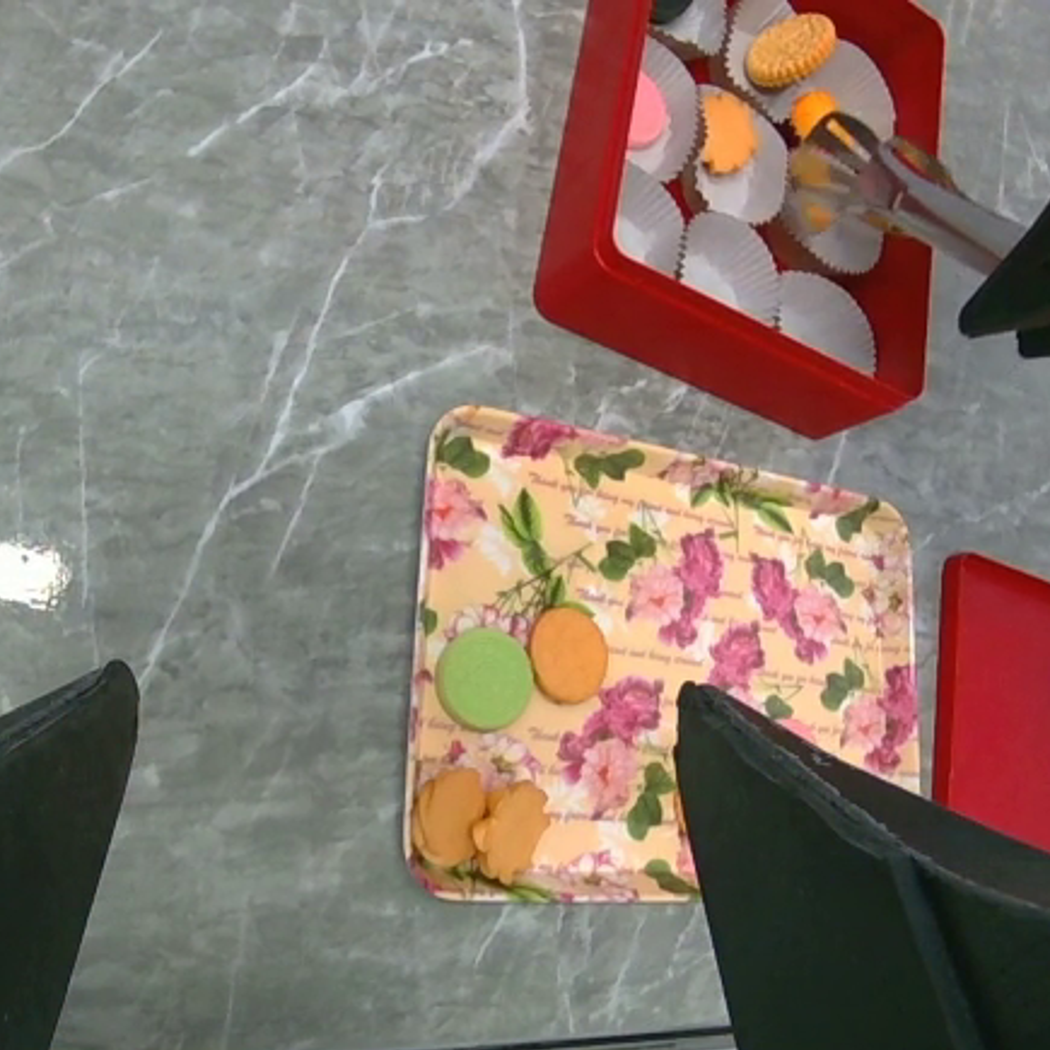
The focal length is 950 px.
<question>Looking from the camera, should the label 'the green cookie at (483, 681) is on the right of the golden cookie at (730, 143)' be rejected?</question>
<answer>yes</answer>
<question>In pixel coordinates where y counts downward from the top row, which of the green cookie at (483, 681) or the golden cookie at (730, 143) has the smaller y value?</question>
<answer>the golden cookie</answer>
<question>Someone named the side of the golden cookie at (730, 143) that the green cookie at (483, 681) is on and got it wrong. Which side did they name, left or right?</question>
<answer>right</answer>
